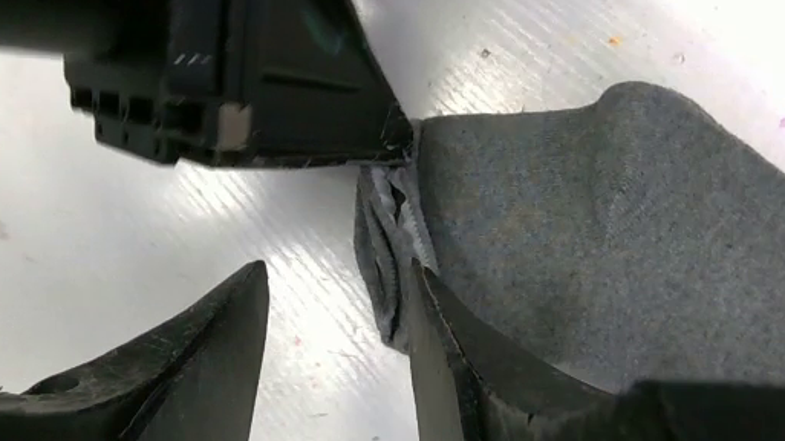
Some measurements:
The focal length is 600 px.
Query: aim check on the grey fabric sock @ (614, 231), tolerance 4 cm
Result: No.
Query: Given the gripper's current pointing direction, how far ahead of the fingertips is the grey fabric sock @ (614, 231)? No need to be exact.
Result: Roughly 4 cm.
